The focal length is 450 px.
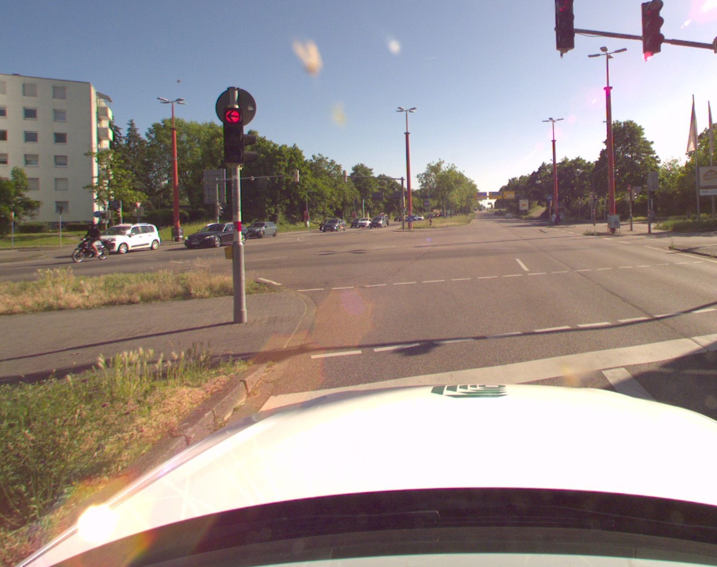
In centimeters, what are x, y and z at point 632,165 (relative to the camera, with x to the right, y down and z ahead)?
(3661, -1509, 5324)

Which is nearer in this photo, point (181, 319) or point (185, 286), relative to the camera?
point (181, 319)

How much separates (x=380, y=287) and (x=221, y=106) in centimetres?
476

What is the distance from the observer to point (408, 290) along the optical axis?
9703 millimetres

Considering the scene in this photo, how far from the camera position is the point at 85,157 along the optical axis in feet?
211

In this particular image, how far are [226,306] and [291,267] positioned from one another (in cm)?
576

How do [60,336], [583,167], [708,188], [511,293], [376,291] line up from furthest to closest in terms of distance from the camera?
[583,167] → [708,188] → [376,291] → [511,293] → [60,336]

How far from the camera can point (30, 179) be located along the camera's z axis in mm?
63179

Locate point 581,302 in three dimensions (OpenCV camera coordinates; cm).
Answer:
(384, 37, 733)

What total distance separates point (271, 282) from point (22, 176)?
52989mm

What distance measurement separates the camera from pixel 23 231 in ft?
194

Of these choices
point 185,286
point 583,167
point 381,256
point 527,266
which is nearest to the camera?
point 185,286

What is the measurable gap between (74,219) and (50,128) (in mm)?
11140

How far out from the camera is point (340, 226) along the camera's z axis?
178 ft

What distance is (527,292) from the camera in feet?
28.4

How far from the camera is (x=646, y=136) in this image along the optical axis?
57170mm

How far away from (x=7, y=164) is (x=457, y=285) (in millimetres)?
68553

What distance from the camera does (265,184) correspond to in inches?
2640

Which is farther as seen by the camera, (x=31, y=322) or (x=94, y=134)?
(x=94, y=134)

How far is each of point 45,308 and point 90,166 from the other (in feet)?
205

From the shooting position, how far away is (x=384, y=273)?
12563 millimetres

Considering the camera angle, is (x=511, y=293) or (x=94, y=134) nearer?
(x=511, y=293)

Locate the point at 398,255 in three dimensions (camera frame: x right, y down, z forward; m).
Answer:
(1.67, -1.07, 17.78)
